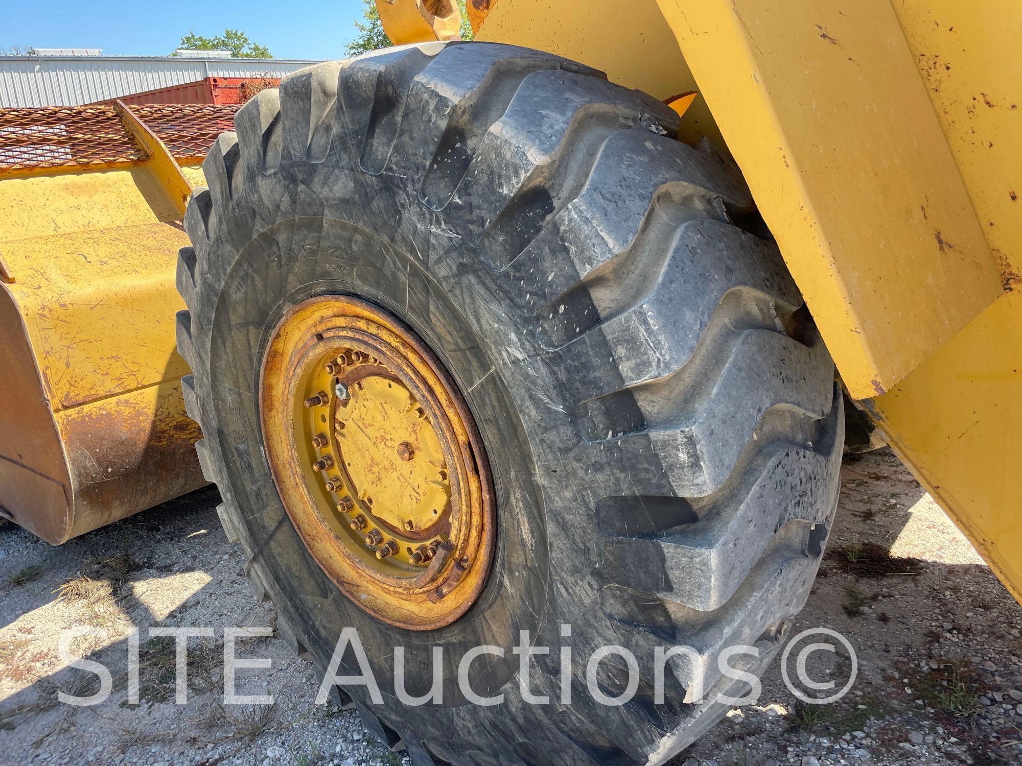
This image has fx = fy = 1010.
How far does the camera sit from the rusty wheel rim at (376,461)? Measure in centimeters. 220.0 cm
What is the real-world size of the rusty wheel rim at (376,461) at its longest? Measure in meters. 0.760 m
